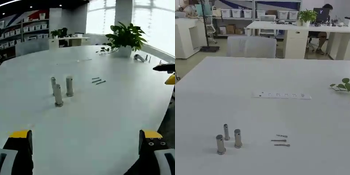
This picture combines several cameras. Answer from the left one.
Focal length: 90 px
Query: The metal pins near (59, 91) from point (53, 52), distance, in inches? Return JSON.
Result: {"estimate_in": 30}
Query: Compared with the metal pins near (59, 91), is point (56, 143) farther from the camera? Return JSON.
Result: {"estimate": false}
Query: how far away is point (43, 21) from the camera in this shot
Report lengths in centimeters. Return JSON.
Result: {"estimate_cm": 375}
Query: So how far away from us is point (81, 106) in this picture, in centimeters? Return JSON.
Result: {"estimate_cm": 27}
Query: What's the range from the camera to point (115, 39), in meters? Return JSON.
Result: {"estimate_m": 0.77}
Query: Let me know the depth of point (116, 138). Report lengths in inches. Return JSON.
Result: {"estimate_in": 7}
